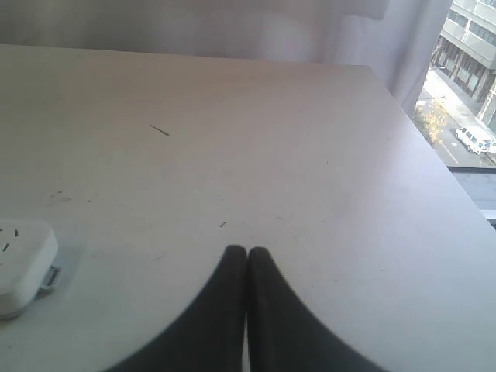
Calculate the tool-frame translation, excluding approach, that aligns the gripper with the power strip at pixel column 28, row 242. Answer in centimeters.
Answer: It's 15.9 cm to the left and 7.9 cm down in the gripper's frame.
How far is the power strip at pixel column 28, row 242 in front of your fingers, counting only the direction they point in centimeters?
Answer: Approx. 14.8 cm.
